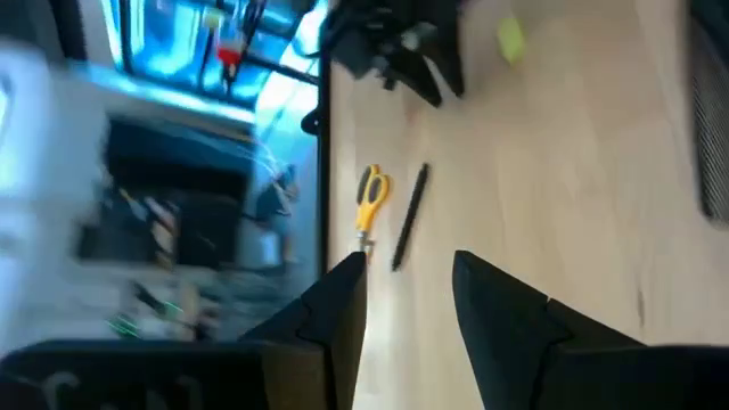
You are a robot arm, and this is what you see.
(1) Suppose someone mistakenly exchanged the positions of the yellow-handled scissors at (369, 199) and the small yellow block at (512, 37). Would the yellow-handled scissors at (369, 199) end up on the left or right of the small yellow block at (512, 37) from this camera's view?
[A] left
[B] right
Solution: B
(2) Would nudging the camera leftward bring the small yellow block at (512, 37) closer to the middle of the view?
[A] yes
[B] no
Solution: B
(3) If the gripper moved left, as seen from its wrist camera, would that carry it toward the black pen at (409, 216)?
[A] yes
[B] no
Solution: B
